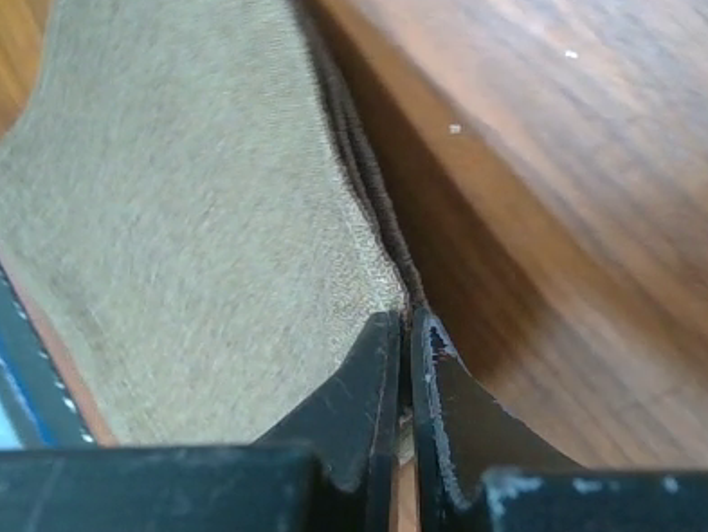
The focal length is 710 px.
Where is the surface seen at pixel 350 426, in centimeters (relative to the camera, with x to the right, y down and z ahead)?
(0.0, 2.0, 8.8)

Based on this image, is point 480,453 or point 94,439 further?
point 94,439

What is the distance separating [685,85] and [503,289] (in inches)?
2.69

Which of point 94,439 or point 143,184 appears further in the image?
point 94,439

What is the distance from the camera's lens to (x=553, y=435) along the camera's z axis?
0.594ft

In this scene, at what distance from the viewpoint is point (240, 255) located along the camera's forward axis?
0.257m

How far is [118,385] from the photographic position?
0.350 meters

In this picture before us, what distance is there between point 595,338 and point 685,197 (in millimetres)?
41

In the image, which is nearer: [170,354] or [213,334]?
[213,334]

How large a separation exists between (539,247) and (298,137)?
8.6cm

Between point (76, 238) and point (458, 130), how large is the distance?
9.27 inches

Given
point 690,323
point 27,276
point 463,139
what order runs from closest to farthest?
1. point 690,323
2. point 463,139
3. point 27,276

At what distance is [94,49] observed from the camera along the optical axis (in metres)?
0.298

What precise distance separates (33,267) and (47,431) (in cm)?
14.8

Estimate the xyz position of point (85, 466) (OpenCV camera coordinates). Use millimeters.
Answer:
(-13, 10, 35)

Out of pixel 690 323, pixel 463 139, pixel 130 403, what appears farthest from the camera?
pixel 130 403

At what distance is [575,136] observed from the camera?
0.505 feet

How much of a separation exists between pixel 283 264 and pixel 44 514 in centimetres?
20.6

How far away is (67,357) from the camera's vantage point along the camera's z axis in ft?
1.415

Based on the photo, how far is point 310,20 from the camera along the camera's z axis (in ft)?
0.672

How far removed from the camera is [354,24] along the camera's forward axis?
194 mm

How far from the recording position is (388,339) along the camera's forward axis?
0.417 ft

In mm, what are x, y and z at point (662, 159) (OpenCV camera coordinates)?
(64, -22, 141)
